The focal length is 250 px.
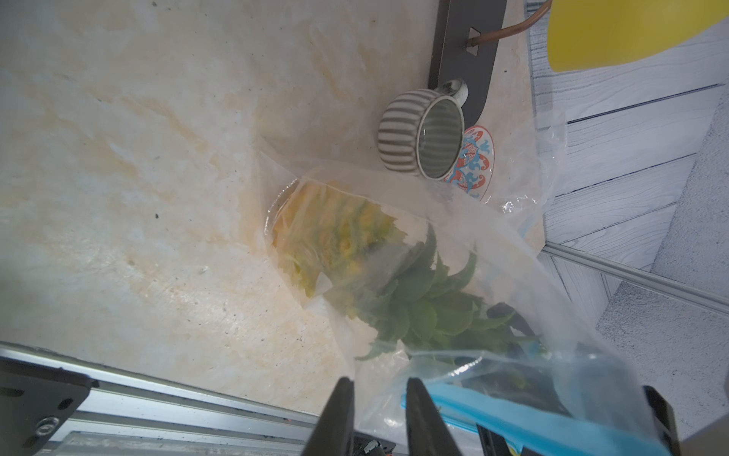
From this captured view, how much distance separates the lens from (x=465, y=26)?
33.7 cm

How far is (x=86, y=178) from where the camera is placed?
18.9 cm

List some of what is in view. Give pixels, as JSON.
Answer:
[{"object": "pineapple", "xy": [335, 236]}]

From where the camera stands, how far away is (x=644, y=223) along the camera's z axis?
0.608 meters

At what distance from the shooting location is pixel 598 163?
569 millimetres

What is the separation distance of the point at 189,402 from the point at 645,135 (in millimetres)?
823

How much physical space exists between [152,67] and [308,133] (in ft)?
0.422

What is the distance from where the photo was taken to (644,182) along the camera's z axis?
539 mm

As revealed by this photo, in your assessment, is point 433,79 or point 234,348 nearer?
point 234,348

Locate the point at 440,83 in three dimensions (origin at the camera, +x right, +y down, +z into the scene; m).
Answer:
(0.091, -0.201, 0.344)

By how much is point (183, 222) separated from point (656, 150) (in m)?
0.768

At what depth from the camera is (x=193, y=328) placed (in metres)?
0.268

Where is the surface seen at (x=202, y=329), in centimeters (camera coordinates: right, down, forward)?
(-18.5, 8.8, 27.5)

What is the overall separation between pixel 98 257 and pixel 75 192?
50 mm

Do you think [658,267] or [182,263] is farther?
[658,267]

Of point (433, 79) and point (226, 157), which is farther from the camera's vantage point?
point (433, 79)

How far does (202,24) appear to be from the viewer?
201mm

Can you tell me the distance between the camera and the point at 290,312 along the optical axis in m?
0.335
